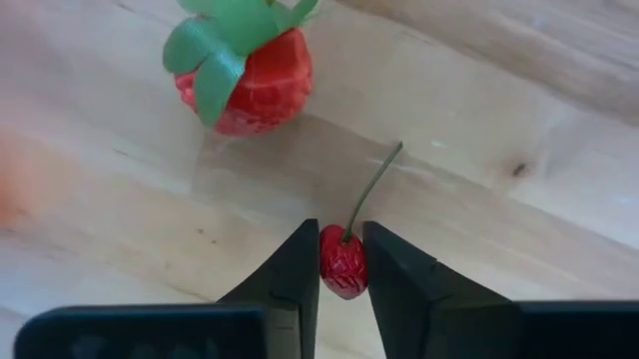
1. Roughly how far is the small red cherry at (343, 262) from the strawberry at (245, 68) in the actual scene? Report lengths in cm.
6.1 cm.
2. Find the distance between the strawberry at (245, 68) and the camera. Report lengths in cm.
6.4 cm.
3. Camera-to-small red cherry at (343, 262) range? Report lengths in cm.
9.6 cm.
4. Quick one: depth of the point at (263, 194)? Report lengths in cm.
10.9 cm.
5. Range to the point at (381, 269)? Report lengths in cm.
8.5 cm.
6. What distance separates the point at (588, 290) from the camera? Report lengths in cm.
11.8 cm.
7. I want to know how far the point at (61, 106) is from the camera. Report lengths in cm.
10.0 cm.
